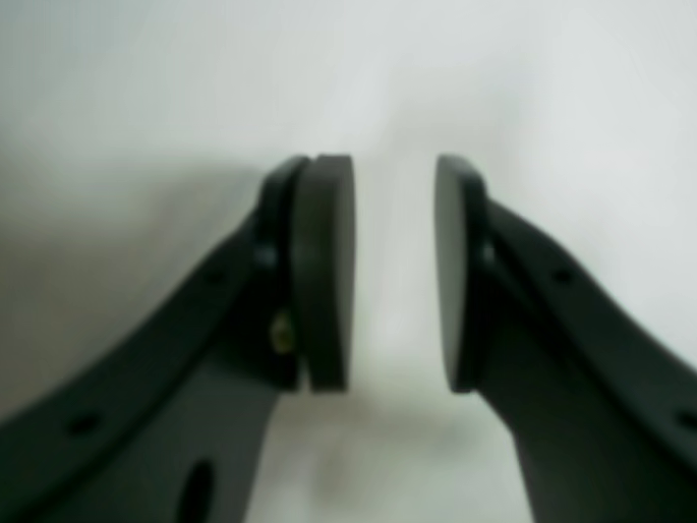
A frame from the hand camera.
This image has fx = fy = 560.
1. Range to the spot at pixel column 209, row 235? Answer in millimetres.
173 mm
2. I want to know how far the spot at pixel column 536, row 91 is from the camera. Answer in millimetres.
177 mm
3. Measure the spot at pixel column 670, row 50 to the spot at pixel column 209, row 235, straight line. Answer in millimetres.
165 mm
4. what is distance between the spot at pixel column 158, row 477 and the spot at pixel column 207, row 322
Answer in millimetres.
20 mm
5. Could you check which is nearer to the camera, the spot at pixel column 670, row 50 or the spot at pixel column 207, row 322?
The spot at pixel column 207, row 322
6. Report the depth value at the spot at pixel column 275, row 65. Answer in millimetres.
177 mm
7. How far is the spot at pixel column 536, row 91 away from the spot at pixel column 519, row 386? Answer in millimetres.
126 mm
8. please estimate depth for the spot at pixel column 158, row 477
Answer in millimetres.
64 mm
